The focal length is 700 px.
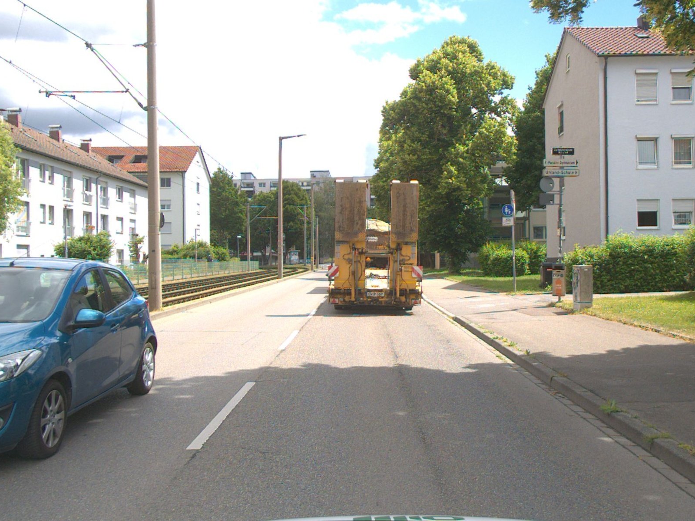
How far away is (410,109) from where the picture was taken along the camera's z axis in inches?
1947

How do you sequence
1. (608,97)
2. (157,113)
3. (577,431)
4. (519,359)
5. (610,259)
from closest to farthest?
(577,431) < (519,359) < (157,113) < (610,259) < (608,97)

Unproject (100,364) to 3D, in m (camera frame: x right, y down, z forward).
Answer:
(-2.17, 0.87, 6.26)

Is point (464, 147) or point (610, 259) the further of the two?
point (464, 147)

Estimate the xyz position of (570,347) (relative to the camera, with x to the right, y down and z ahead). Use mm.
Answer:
(3498, 1307, 10878)

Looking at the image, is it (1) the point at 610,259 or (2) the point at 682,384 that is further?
(1) the point at 610,259

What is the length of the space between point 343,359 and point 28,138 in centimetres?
5004

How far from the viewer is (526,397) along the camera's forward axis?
7723 mm

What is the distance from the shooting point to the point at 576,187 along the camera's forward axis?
33166 mm

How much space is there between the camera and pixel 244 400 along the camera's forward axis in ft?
24.7

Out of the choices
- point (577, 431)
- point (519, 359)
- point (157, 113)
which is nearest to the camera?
point (577, 431)

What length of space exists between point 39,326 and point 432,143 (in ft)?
151

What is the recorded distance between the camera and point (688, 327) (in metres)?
12.1

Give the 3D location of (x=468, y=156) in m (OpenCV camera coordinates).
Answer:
(8.29, -6.77, 47.75)

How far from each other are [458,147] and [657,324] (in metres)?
35.8

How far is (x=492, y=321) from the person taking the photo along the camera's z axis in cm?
1553

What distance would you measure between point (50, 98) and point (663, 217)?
23852 millimetres

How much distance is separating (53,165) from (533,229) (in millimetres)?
40099

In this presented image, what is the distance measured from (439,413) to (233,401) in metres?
2.16

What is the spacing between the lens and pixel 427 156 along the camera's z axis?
1925 inches

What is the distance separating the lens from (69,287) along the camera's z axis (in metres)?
8.39

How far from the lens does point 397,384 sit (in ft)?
28.0

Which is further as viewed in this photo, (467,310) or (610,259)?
(610,259)
